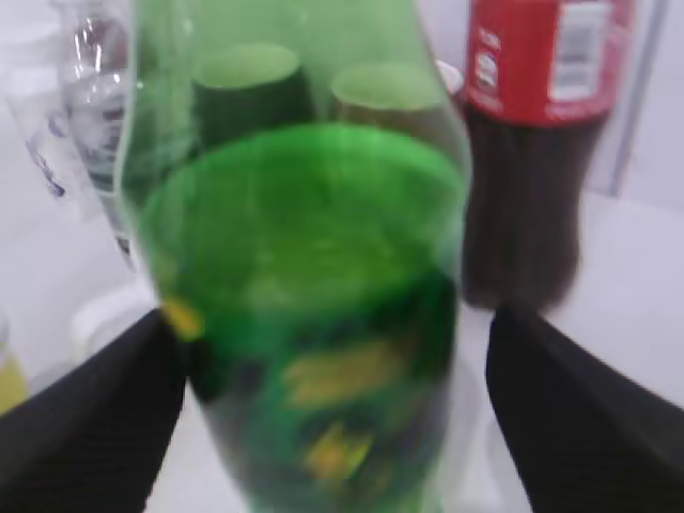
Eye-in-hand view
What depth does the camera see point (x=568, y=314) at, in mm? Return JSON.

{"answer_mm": 255}

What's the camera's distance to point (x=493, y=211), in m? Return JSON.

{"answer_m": 0.227}

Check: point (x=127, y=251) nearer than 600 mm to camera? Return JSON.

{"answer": true}

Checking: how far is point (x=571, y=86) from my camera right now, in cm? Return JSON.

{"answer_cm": 18.5}

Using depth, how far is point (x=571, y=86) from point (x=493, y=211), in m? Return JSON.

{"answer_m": 0.061}

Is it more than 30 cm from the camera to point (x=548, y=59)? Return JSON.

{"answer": false}

